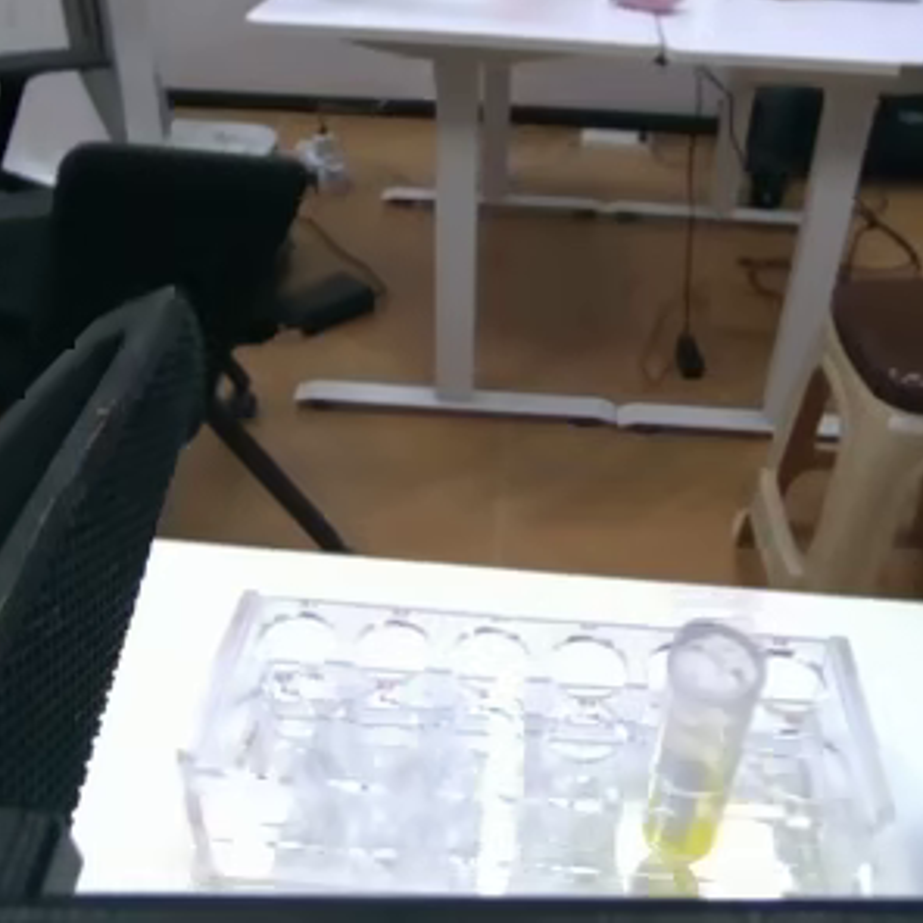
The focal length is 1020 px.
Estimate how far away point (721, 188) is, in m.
2.595
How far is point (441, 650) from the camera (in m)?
0.381
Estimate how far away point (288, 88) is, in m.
3.227
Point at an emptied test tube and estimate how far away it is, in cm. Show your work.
Position in the image: (715, 656)
Edge pixels: (662, 734), (740, 753)
Size in the image = √((740 − 662)² + (753 − 734)²) = 80 px
Real size ≈ 2.6 cm
Depth = focal length × real size / size in the image = 1020 × 2.6 / 80 = 33.1 cm
